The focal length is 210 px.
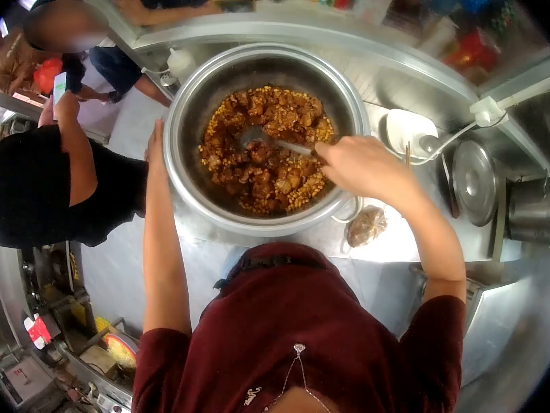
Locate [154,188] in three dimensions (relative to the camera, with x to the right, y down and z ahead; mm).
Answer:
(-215, -33, 335)

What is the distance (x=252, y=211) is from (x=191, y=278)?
3.231ft

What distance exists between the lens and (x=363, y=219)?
56.4 centimetres

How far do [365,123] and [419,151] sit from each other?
39.5 cm

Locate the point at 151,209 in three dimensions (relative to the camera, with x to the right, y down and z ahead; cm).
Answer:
(-21.5, 0.6, 32.6)

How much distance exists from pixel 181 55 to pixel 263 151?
1.028 ft

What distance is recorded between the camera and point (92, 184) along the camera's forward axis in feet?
1.049

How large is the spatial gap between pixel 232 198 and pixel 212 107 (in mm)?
228

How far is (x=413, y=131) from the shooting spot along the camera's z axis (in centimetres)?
56.3

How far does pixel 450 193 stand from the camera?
0.543 meters

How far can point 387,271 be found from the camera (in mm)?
1399

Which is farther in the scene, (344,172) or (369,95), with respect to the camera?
(369,95)

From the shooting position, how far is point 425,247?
8.55 inches

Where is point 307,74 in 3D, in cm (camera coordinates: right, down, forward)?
(7.2, -27.9, 38.3)

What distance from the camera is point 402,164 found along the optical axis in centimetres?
20.2

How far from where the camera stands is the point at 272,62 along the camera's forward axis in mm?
365

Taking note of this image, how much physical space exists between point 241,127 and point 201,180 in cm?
15.2

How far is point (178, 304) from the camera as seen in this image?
0.275 m

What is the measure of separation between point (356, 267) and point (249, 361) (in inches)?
54.60
